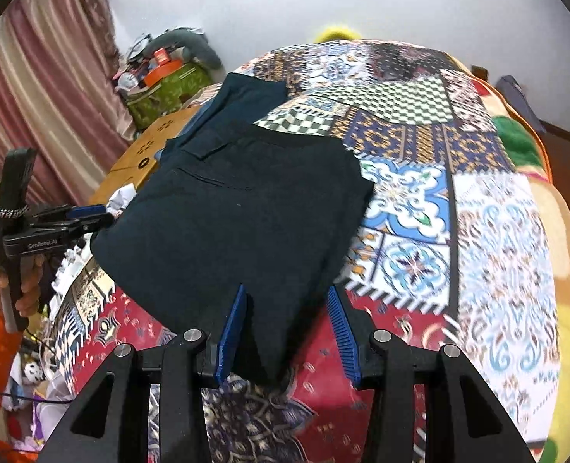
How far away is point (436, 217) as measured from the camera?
201 mm

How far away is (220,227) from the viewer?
16.9 centimetres

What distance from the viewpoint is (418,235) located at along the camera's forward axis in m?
0.19

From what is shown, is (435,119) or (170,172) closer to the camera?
(170,172)

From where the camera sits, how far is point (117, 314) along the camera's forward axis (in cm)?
14.4

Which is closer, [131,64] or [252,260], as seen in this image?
[252,260]

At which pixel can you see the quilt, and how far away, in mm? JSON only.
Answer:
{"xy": [486, 228], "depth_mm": 161}

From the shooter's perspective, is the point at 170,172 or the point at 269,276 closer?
the point at 269,276

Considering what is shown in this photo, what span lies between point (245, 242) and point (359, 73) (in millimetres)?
578

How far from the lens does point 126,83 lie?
1280mm

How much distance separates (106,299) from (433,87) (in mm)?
623

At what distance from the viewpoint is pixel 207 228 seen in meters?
0.17

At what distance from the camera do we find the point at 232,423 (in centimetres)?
10.0

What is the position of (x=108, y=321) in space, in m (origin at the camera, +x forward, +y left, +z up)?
(0.141, 0.139, -0.071)

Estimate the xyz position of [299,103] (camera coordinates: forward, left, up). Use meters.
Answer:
(0.360, -0.024, 0.215)

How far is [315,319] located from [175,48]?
1823 mm

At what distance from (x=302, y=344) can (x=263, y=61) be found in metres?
0.81

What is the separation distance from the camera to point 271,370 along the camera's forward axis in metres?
0.11
